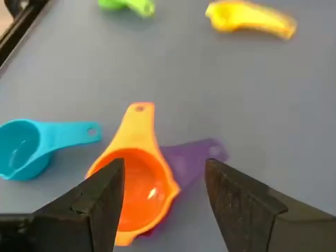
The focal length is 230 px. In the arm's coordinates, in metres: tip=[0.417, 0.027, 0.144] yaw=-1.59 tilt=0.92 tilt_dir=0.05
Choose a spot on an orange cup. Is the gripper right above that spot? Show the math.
Orange cup: at (136, 185)
Spot straight below the gripper: (168, 210)
Error right in the picture ≈ -0.030 m
Error up in the picture ≈ 0.031 m
Picture right, in the arm's axes = (cos(yaw), sin(yaw)) = (cos(-1.59), sin(-1.59)) = (-0.019, -1.000)
Picture up, in the arm's axes = (-sin(yaw), cos(yaw)) = (1.000, -0.019)
Move = error right × picture right + error up × picture up = -0.030 × (-0.019, -1.000) + 0.031 × (1.000, -0.019) = (0.032, 0.029) m
Target = tip + move = (0.417, 0.027) + (0.032, 0.029) = (0.449, 0.056) m
Length of the move = √(0.032² + 0.029²) = 0.043 m
Lined up (within 0.02 m)? 0.043 ≥ 0.02, so no
